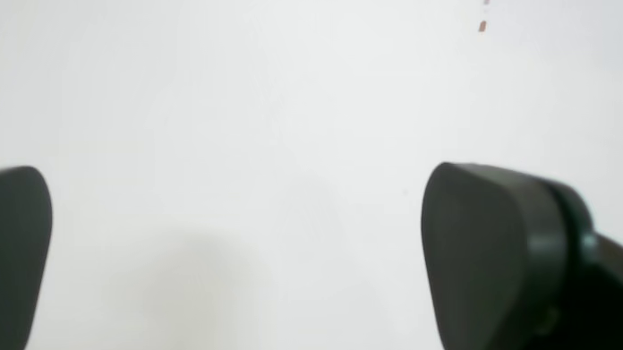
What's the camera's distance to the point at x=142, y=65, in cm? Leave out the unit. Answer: 22.8
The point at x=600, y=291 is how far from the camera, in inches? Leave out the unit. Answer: 2.7
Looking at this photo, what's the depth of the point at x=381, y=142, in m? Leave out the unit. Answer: 0.193
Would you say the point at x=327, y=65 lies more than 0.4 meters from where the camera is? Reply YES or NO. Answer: NO
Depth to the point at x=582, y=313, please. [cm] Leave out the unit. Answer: 7.0
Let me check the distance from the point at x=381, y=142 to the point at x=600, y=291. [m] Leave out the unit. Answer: 0.129
